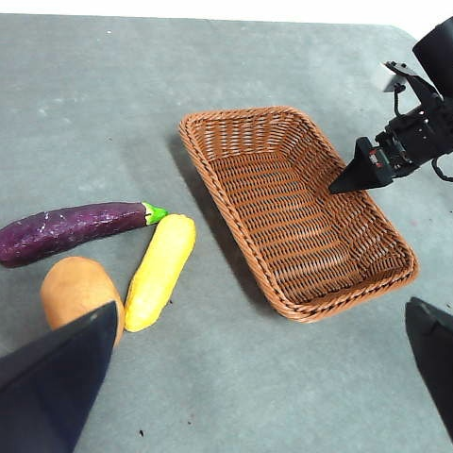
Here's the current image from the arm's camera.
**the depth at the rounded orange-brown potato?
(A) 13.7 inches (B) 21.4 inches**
(A)

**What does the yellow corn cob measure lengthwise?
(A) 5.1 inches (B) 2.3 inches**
(A)

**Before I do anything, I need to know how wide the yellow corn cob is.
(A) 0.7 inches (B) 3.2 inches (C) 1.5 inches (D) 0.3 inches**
(C)

